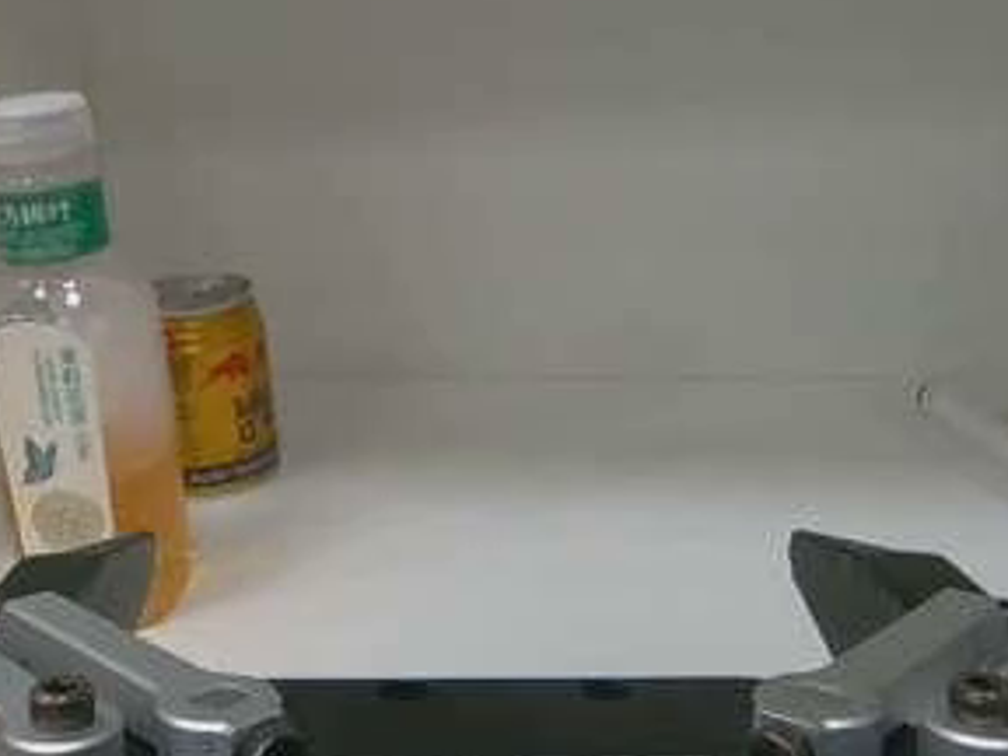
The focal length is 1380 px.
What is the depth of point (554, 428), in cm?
67.6
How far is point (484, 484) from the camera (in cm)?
62.4
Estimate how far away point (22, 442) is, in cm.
50.5
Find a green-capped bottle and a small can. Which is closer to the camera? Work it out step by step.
Green-capped bottle: at (64, 400), depth ~ 49.7 cm
Small can: at (215, 379), depth ~ 61.5 cm
Comparison: 49.7 < 61.5
Closer: green-capped bottle
